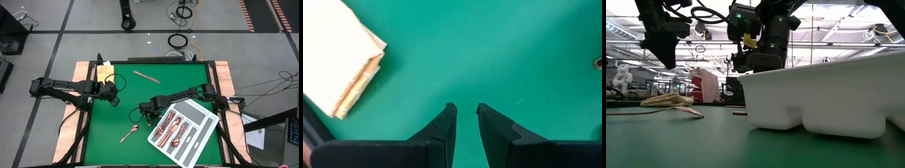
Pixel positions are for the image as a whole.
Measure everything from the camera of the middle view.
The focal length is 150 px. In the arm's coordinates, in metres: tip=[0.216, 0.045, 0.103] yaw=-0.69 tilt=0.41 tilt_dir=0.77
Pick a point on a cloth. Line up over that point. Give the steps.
Cloth: at (338, 70)
Going straight down, the gripper lands at: (457, 103)
Offset right in the image ~ -0.150 m
Offset up in the image ~ 0.042 m
Image right, in the arm's axes = (cos(yaw), sin(yaw)) = (cos(-0.69), sin(-0.69)) = (0.771, -0.637)
Image up, in the arm's axes = (-sin(yaw), cos(yaw)) = (0.637, 0.771)
Move = offset right * image right + offset up * image up = -0.150 * (0.771, -0.637) + 0.042 * (0.637, 0.771) = (-0.089, 0.128) m
Target = tip + move = (0.216, 0.045) + (-0.089, 0.128) = (0.127, 0.173) m
Length of the move = sqrt((-0.089)**2 + 0.128**2) = 0.156 m
Already lined up (within 0.02 m)? 0.156 >= 0.02, so no
